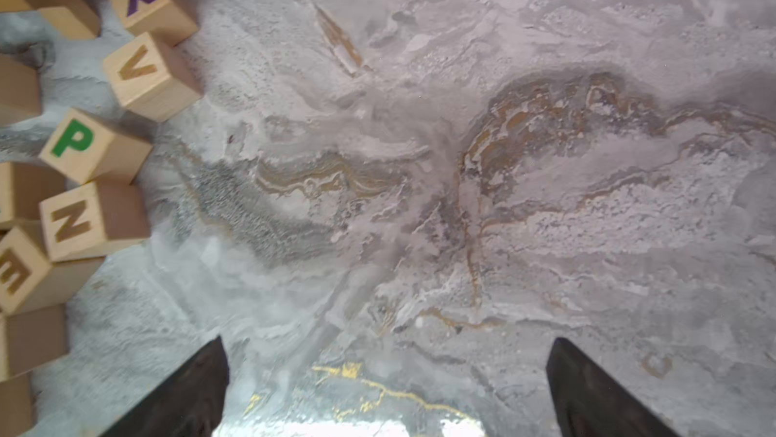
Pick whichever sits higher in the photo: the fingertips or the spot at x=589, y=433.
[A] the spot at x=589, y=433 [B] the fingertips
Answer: [B] the fingertips
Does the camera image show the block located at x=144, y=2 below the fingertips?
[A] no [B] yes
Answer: [A] no
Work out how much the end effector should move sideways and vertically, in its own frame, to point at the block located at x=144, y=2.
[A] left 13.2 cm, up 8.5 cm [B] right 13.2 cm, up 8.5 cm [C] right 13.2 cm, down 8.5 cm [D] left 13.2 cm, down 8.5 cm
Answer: [A] left 13.2 cm, up 8.5 cm
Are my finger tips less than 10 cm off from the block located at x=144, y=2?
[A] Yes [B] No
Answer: [B] No
